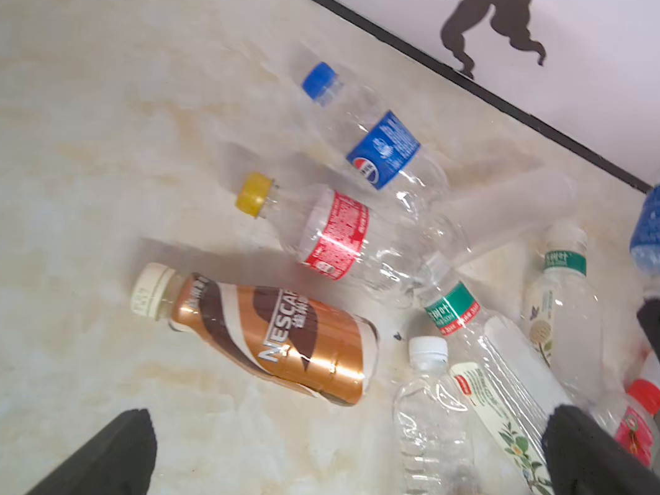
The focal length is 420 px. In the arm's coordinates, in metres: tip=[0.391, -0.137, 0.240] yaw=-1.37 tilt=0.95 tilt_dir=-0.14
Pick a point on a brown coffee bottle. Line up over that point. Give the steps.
Brown coffee bottle: at (279, 340)
Spot straight below the gripper: (199, 406)
Offset right in the picture ≈ 0.037 m
Offset up in the picture ≈ 0.036 m
Picture right, in the arm's axes = (cos(yaw), sin(yaw)) = (cos(-1.37), sin(-1.37)) = (0.199, -0.980)
Picture up, in the arm's axes = (-sin(yaw), cos(yaw)) = (0.980, 0.199)
Move = offset right × picture right + offset up × picture up = 0.037 × (0.199, -0.980) + 0.036 × (0.980, 0.199) = (0.043, -0.029) m
Goal = tip + move = (0.391, -0.137) + (0.043, -0.029) = (0.434, -0.166) m
Distance to move = √(0.043² + (-0.029)²) = 0.052 m
Lined up to begin with (within 0.02 m)? 0.052 ≥ 0.02, so no
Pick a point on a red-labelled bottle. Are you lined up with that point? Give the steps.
Red-labelled bottle: at (334, 235)
Spot straight below the gripper: (199, 406)
Offset right in the picture ≈ 0.073 m
Offset up in the picture ≈ 0.106 m
Picture right, in the arm's axes = (cos(yaw), sin(yaw)) = (cos(-1.37), sin(-1.37)) = (0.199, -0.980)
Picture up, in the arm's axes = (-sin(yaw), cos(yaw)) = (0.980, 0.199)
Move = offset right × picture right + offset up × picture up = 0.073 × (0.199, -0.980) + 0.106 × (0.980, 0.199) = (0.118, -0.050) m
Goal = tip + move = (0.391, -0.137) + (0.118, -0.050) = (0.509, -0.187) m
Distance to move = √(0.118² + (-0.050)²) = 0.128 m
Lined up (within 0.02 m)? 0.128 ≥ 0.02, so no
